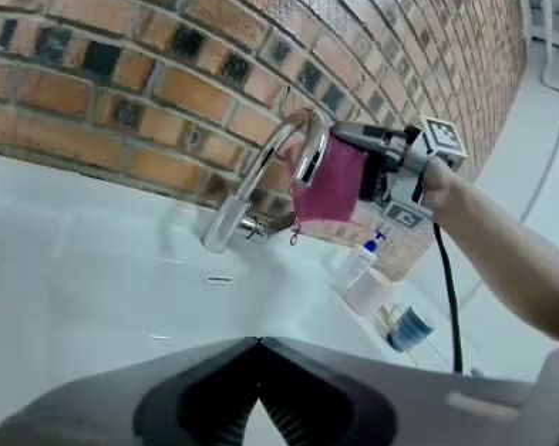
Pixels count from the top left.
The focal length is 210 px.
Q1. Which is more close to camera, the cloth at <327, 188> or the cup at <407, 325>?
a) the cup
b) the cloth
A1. b)

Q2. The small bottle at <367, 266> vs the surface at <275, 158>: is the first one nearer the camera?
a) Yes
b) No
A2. b)

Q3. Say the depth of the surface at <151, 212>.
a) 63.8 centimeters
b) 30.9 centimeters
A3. b)

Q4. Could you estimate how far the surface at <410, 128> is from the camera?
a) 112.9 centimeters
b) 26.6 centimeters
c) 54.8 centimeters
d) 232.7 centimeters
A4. b)

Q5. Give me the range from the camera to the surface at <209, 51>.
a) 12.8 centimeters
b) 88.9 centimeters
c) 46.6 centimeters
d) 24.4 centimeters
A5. d)

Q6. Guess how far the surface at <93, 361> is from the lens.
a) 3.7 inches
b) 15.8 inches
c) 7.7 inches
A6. c)

